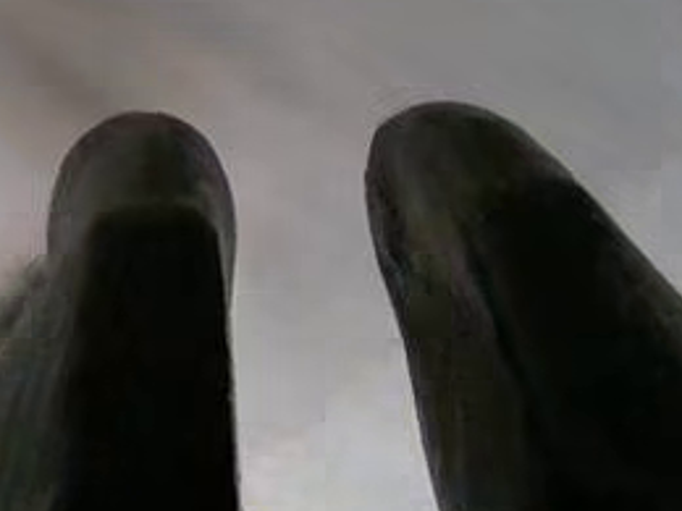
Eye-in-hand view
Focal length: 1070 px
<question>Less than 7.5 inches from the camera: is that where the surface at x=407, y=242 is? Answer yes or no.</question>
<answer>yes</answer>
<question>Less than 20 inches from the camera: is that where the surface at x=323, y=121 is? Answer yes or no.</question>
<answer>no</answer>
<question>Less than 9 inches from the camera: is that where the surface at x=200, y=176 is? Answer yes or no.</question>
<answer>yes</answer>
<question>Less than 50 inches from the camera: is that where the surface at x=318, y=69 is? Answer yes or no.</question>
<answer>yes</answer>
